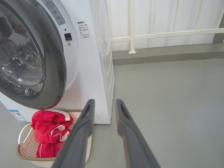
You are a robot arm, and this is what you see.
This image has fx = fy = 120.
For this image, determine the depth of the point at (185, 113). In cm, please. 62.0 cm
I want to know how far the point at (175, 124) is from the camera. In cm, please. 57.7 cm
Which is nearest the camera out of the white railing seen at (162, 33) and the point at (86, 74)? the point at (86, 74)
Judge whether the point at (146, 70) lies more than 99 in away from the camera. nope
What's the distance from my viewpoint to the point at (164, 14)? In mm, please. 1082 mm
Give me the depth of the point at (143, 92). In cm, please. 79.4 cm
